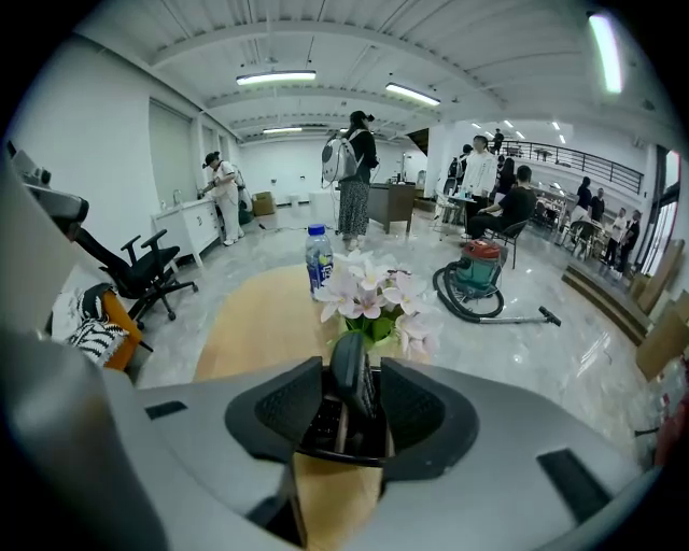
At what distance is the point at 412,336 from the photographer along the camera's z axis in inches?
8.67

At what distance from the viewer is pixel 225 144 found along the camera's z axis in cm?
310.6

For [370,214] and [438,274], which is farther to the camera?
[370,214]

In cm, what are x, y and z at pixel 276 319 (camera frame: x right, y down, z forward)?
(-18.4, 11.1, 39.8)

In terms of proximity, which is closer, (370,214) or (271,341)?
(271,341)

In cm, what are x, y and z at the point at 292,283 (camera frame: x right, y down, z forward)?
(-18.5, 2.3, 53.6)

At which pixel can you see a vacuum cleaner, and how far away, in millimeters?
(479, 274), 1029 millimeters

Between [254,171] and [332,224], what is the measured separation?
4.349m

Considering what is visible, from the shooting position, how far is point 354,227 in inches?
67.74

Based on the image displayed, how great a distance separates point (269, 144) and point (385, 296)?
22.162 ft

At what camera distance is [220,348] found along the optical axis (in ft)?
1.012

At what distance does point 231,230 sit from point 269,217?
6.021 feet

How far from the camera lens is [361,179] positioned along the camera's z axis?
4.903 ft

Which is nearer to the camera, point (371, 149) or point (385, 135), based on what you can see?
point (371, 149)

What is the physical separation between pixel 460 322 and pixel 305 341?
1054 millimetres

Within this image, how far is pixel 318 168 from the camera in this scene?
505.9 centimetres

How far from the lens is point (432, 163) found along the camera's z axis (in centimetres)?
388.6

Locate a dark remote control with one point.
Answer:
[352,371]

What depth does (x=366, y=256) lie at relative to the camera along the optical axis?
0.259m
